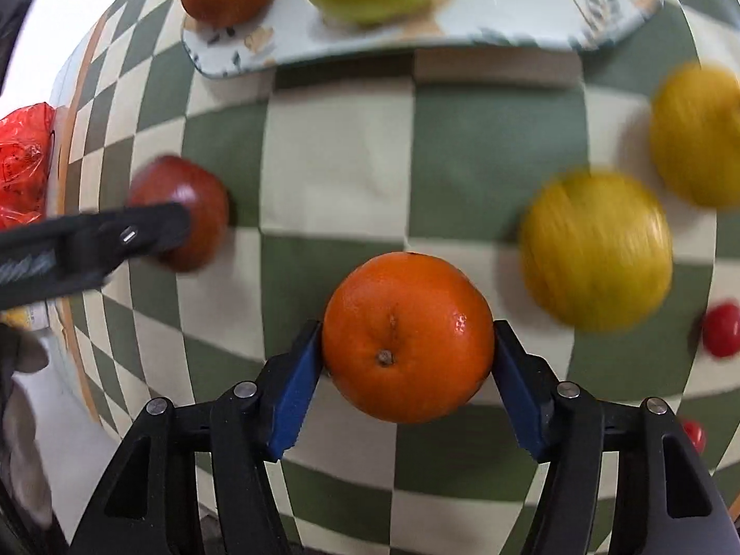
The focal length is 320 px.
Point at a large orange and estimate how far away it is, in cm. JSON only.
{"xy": [408, 334], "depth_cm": 9.0}
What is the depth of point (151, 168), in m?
0.115
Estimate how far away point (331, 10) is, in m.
0.106
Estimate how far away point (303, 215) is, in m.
0.153
